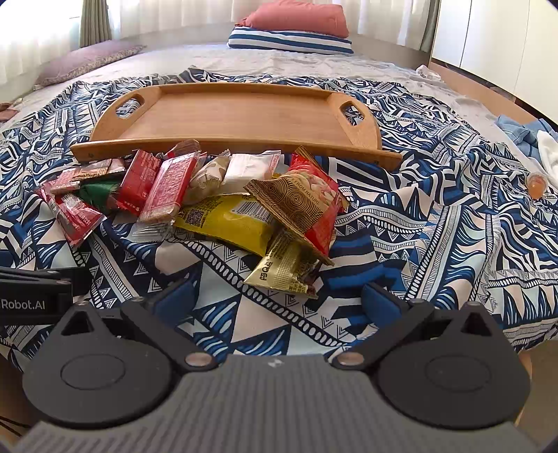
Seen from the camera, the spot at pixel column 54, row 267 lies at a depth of 14.2cm.
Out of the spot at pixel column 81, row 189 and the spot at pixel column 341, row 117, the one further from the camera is the spot at pixel column 341, row 117.
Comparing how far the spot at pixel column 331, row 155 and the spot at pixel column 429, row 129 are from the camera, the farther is the spot at pixel column 429, row 129.
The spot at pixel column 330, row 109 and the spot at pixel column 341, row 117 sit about 5.3cm from each other.
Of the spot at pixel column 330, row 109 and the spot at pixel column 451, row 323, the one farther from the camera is the spot at pixel column 330, row 109.
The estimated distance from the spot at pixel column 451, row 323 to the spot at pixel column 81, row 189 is 25.9cm.
